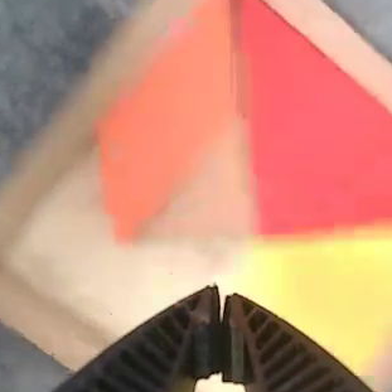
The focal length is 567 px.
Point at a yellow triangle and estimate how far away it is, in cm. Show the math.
Position in the image: (367, 282)
Edge pixels: (364, 231), (378, 351)
Apparent size = sqrt((378 - 364)^2 + (351 - 231)^2) = 121 px
Real size: about 3.6 cm
Distance = focal length * real size / apparent size = 567 * 3.6 / 121 = 16.9 cm
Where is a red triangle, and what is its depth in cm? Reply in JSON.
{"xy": [342, 139], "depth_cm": 15.2}
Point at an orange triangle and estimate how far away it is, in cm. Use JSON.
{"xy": [172, 126], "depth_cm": 14.9}
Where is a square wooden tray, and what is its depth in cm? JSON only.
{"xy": [99, 106], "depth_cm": 14.9}
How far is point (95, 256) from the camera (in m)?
0.162
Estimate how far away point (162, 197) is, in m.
0.152
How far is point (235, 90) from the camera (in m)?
0.148
